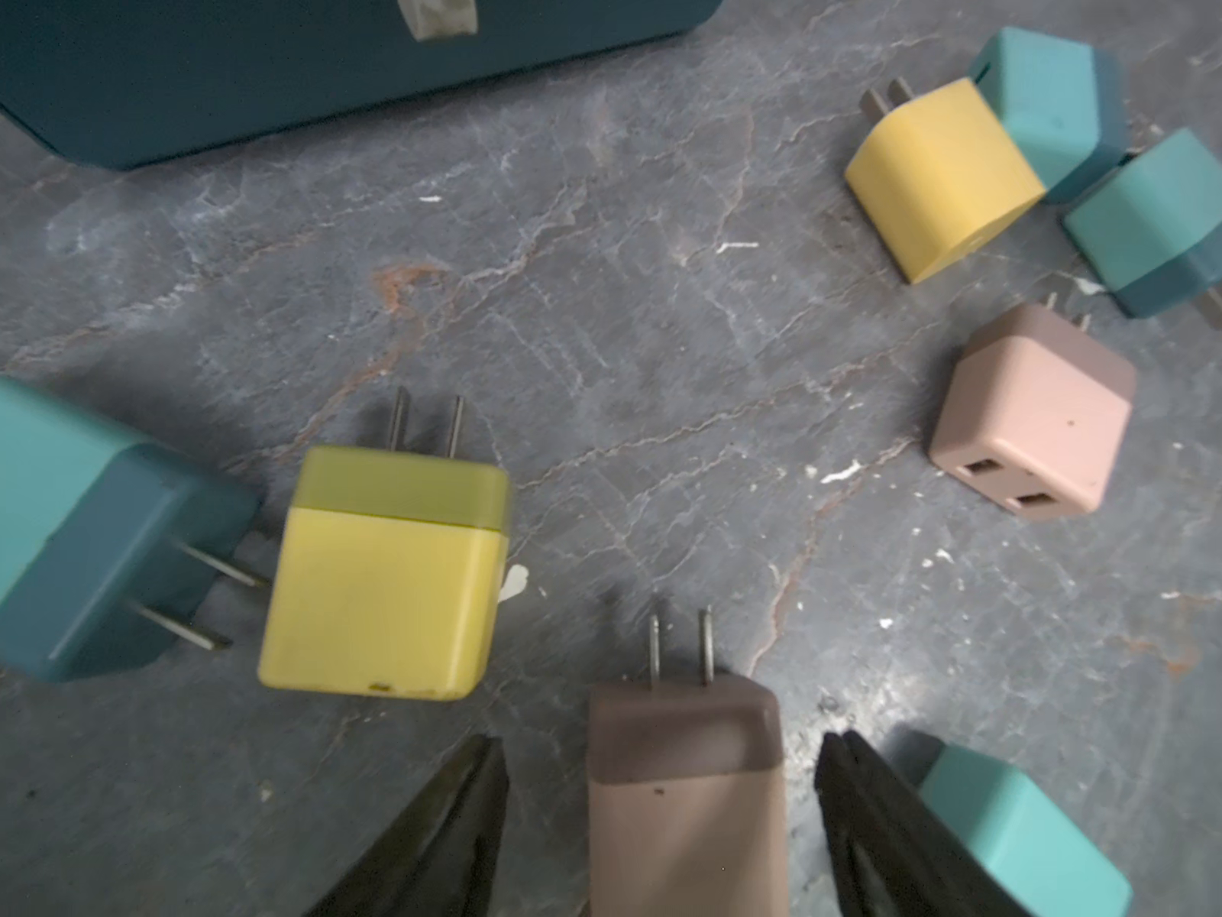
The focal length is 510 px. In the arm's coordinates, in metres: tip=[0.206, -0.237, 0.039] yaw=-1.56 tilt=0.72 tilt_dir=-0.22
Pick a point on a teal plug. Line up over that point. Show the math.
Teal plug: pixel (88, 533)
Where the gripper would land: (651, 738)
Offset right in the image ~ -0.105 m
Offset up in the image ~ 0.038 m
Image right, in the arm's axes = (cos(yaw), sin(yaw)) = (cos(-1.56), sin(-1.56)) = (0.011, -1.000)
Image up, in the arm's axes = (-sin(yaw), cos(yaw)) = (1.000, 0.011)
Move = offset right * image right + offset up * image up = -0.105 * (0.011, -1.000) + 0.038 * (1.000, 0.011) = (0.037, 0.105) m
Target = tip + move = (0.206, -0.237) + (0.037, 0.105) = (0.243, -0.132) m
Distance to move = sqrt(0.037**2 + 0.105**2) = 0.111 m
Lined up before moving (within 0.02 m)? 0.111 >= 0.02, so no
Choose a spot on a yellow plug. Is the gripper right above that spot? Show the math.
Yellow plug: pixel (943, 183)
Where the gripper would land: (651, 738)
Offset right in the image ~ 0.085 m
Offset up in the image ~ 0.136 m
Image right, in the arm's axes = (cos(yaw), sin(yaw)) = (cos(-1.56), sin(-1.56)) = (0.011, -1.000)
Image up, in the arm's axes = (-sin(yaw), cos(yaw)) = (1.000, 0.011)
Move = offset right * image right + offset up * image up = 0.085 * (0.011, -1.000) + 0.136 * (1.000, 0.011) = (0.137, -0.084) m
Target = tip + move = (0.206, -0.237) + (0.137, -0.084) = (0.343, -0.321) m
Distance to move = sqrt(0.137**2 + (-0.084)**2) = 0.161 m
Lined up (within 0.02 m)? 0.161 >= 0.02, so no
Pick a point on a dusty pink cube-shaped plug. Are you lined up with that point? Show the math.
Dusty pink cube-shaped plug: pixel (1035, 415)
Where the gripper would land: (651, 738)
Offset right in the image ~ 0.105 m
Offset up in the image ~ 0.071 m
Image right, in the arm's axes = (cos(yaw), sin(yaw)) = (cos(-1.56), sin(-1.56)) = (0.011, -1.000)
Image up, in the arm's axes = (-sin(yaw), cos(yaw)) = (1.000, 0.011)
Move = offset right * image right + offset up * image up = 0.105 * (0.011, -1.000) + 0.071 * (1.000, 0.011) = (0.072, -0.104) m
Target = tip + move = (0.206, -0.237) + (0.072, -0.104) = (0.278, -0.341) m
Distance to move = sqrt(0.072**2 + (-0.104)**2) = 0.126 m
Lined up (within 0.02 m)? 0.126 >= 0.02, so no
